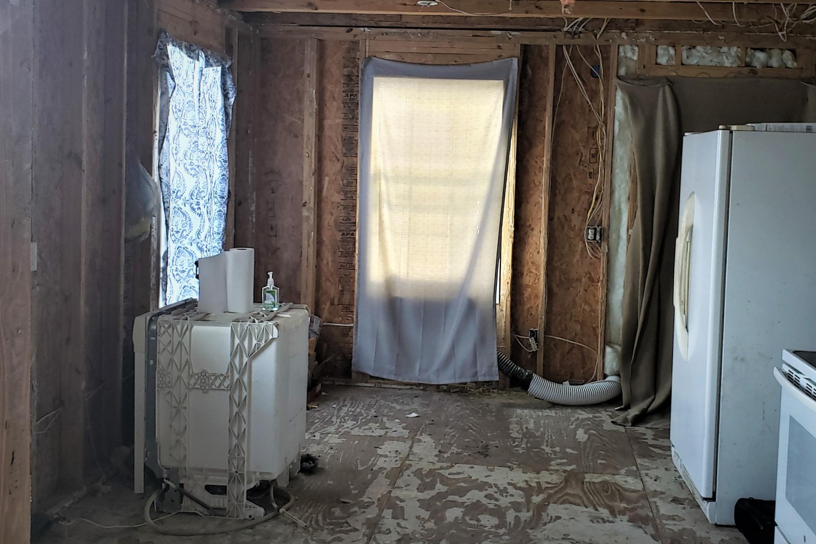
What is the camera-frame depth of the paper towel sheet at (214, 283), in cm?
391.5
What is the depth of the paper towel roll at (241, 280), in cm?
396.1
